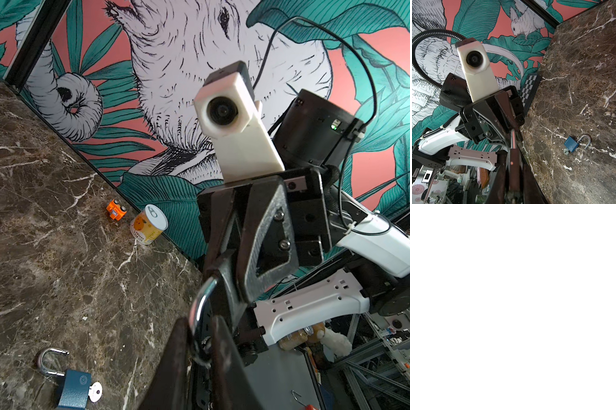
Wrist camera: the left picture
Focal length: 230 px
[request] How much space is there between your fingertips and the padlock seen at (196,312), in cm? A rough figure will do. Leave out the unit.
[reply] 1
